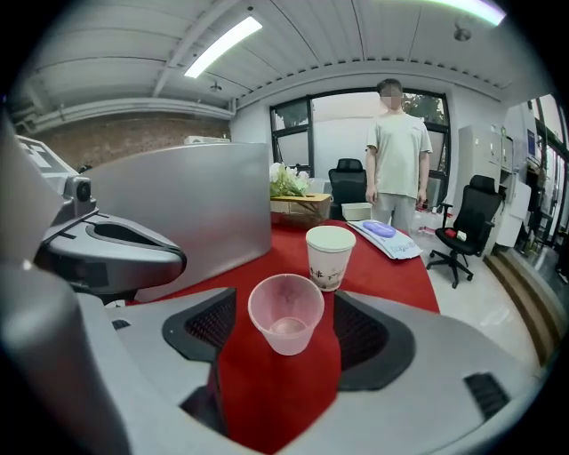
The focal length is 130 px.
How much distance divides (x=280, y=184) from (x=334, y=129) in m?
2.547

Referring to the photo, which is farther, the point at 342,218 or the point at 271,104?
the point at 271,104

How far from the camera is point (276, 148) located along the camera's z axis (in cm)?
283.9

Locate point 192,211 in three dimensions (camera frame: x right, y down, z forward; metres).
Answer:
(-0.139, -0.022, 0.180)

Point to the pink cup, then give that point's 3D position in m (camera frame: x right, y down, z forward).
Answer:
(286, 314), at (0.002, 0.084, 0.115)

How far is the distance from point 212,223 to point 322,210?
0.969 ft

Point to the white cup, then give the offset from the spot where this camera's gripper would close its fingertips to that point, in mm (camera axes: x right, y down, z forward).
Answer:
(329,257), offset (64, -13, 57)

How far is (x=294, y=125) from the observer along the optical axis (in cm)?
245.3

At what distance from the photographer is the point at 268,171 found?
246 mm

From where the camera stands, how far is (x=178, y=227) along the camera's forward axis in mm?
172

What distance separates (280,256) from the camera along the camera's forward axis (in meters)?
0.299

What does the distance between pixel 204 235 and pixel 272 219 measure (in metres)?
0.302

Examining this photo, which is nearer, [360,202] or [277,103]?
[360,202]

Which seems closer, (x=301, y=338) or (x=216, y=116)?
(x=301, y=338)

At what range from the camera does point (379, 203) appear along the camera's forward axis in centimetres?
92.0

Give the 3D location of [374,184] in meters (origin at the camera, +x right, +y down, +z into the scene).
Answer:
(0.692, -0.320, 0.894)

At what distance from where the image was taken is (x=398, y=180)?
778 mm

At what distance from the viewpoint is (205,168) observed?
173 mm

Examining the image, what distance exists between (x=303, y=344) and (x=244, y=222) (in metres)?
0.208
